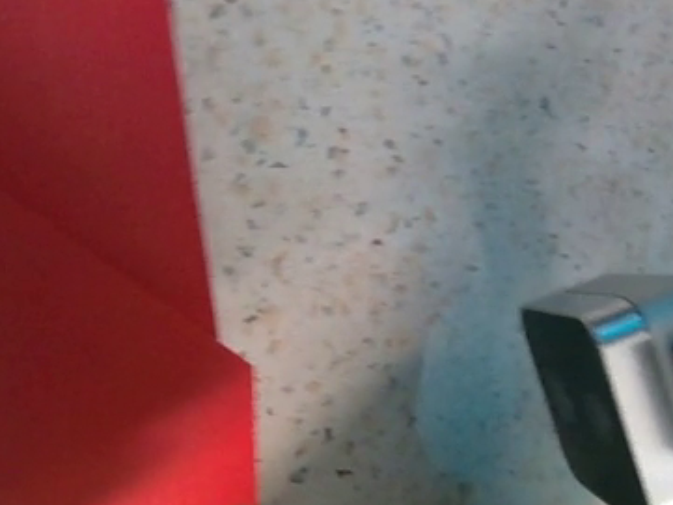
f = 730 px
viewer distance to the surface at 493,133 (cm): 17.3
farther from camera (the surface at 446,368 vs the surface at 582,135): surface at 582,135
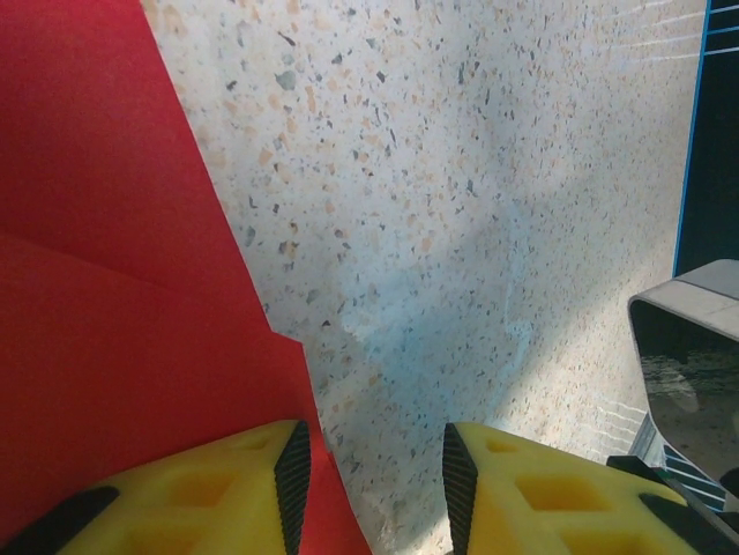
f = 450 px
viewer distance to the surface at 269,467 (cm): 6.9
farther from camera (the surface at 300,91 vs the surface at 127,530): surface at 300,91
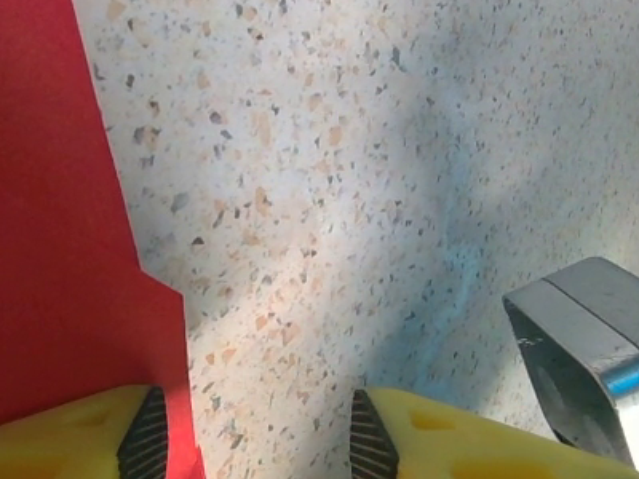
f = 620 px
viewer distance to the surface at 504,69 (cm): 18.9
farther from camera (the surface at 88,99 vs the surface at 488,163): surface at 488,163
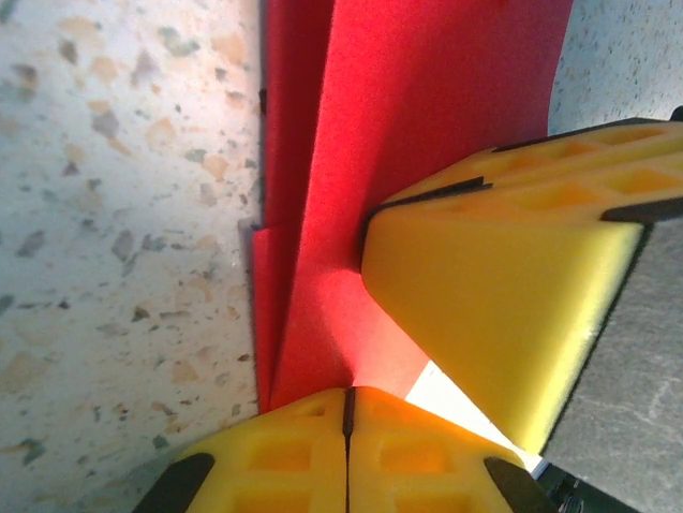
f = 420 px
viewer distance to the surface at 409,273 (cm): 6.8
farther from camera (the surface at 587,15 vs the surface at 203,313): surface at 587,15
